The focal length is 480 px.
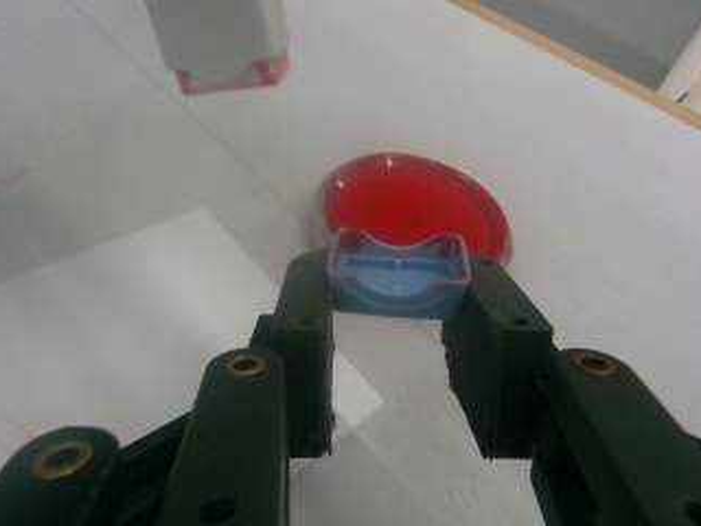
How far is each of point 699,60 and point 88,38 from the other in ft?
6.59

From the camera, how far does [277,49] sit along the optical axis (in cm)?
9.6

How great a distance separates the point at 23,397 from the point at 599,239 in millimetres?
232

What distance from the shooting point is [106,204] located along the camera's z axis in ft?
0.59

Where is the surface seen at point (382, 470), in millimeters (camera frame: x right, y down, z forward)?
(9, 58, 132)

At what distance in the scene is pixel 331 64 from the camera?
0.29 metres

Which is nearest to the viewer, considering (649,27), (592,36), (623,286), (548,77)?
(623,286)

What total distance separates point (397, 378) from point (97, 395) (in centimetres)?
8.8

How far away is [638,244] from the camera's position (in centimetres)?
22.7

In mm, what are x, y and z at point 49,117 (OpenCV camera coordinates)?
(-134, -65, 210)

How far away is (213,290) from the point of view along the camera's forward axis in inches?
6.42

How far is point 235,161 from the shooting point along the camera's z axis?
213mm

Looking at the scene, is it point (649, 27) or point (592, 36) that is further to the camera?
point (592, 36)

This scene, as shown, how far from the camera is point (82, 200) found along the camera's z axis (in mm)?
180

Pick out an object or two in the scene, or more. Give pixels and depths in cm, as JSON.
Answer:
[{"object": "small light blue cap", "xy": [395, 272], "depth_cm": 8.2}]

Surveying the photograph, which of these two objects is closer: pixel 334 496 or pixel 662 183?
pixel 334 496

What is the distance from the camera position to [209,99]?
242 millimetres

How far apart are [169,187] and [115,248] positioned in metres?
0.04
